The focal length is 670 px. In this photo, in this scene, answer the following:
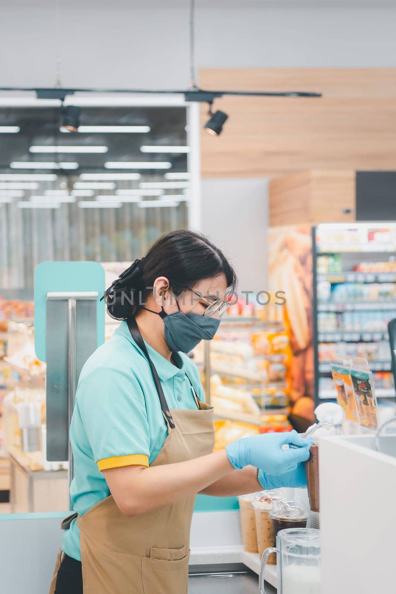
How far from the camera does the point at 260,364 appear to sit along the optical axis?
5.77 m

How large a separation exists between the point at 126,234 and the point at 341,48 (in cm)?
283

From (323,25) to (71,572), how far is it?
6149mm

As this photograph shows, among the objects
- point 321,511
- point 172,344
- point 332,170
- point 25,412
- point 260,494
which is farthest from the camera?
point 332,170

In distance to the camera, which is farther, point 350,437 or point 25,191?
point 25,191

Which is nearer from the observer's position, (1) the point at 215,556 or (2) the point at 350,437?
(2) the point at 350,437

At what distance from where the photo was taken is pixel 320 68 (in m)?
6.60

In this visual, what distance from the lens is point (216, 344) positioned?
5.76 m

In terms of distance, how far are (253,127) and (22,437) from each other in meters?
4.33

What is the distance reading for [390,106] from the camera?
6690mm

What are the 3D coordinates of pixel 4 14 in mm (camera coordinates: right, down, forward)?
(-1797, -2613, 6199)

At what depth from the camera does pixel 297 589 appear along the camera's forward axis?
1.64m

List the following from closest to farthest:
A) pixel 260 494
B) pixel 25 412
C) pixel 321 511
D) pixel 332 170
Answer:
pixel 321 511
pixel 260 494
pixel 25 412
pixel 332 170

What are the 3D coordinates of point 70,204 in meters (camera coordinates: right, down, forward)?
(-1.18, -0.85, 6.19)

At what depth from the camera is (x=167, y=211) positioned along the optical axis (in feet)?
20.6

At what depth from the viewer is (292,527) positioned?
2.05 metres

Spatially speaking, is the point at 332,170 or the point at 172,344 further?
the point at 332,170

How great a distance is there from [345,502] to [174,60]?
5844 mm

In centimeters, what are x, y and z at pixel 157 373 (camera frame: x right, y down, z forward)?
(-10, 19, 170)

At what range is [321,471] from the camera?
51.9 inches

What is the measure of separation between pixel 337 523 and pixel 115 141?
542 cm

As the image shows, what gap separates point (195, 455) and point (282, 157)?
5.27m

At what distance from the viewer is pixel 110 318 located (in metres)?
3.84
